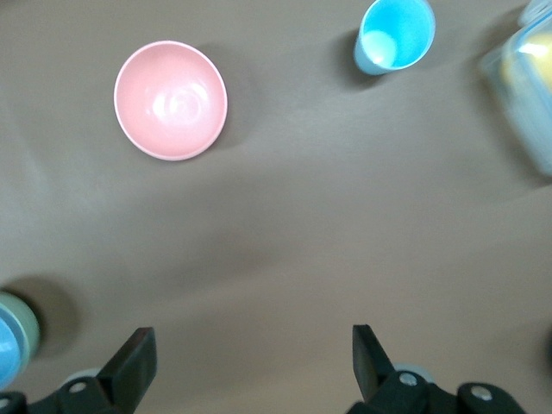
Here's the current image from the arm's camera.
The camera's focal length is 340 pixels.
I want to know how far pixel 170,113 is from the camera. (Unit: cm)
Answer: approximately 44.9 cm
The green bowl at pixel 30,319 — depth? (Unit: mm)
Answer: approximately 472 mm
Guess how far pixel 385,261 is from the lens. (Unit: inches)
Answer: approximately 19.2 in
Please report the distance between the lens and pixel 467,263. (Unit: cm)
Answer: approximately 48.6 cm
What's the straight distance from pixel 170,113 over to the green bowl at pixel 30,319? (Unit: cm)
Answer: approximately 35.5 cm
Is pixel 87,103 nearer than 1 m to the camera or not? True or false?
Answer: true
